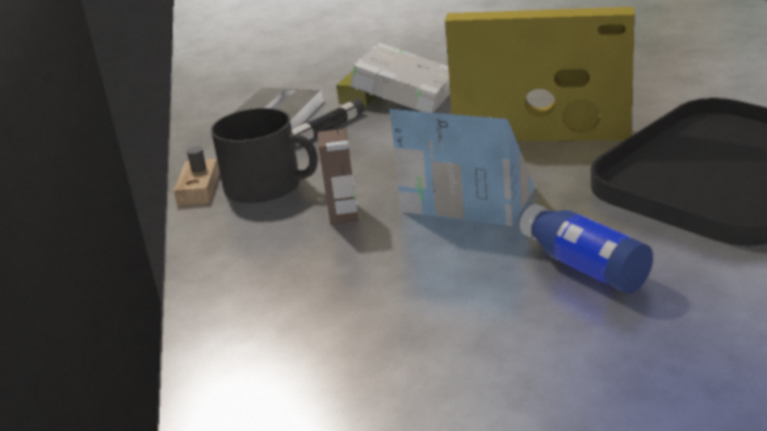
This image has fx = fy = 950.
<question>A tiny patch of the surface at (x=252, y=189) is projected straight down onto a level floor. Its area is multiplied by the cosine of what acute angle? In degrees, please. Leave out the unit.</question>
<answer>90</answer>
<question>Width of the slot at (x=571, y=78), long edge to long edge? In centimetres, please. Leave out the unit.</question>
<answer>2</answer>
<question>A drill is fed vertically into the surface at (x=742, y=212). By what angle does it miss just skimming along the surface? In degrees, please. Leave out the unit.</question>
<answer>90</answer>
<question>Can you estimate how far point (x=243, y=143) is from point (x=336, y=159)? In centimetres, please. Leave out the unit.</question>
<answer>11</answer>
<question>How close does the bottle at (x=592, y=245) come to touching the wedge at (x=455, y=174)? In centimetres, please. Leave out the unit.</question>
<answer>3</answer>
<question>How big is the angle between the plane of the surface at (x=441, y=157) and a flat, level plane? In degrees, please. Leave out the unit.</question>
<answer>90</answer>
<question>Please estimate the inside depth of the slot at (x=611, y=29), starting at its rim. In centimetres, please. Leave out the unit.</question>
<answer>2</answer>
